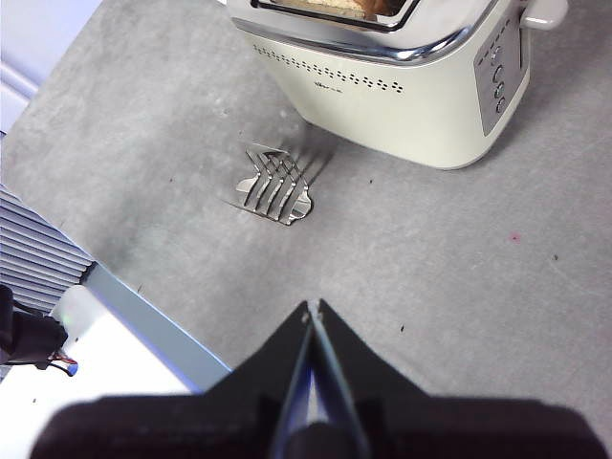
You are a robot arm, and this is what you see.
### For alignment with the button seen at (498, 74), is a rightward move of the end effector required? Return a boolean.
True

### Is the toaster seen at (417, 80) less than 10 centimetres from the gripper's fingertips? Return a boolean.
False

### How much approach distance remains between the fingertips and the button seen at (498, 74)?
10.4 inches or so.

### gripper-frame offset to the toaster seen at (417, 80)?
You'd move 3.0 inches to the right, 2.3 inches up and 9.1 inches forward.

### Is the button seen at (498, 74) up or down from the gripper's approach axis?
For pointing at the button seen at (498, 74), the required vertical shift in gripper coordinates is up.

